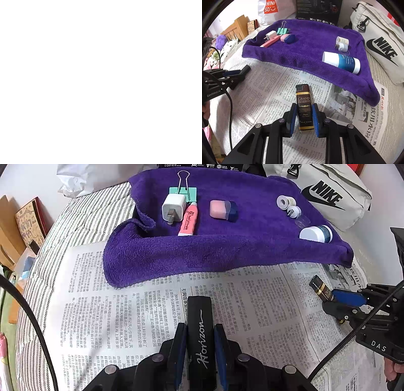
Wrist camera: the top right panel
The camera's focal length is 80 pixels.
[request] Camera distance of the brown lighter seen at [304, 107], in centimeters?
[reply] 11.6 cm
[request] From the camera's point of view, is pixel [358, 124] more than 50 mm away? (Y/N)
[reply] Y
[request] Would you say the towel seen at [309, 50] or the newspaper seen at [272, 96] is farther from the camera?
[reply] the towel
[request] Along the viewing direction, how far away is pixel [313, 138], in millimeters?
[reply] 101 mm
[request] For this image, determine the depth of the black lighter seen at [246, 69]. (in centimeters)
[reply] 15.4 cm
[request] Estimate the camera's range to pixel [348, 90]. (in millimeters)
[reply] 133 mm
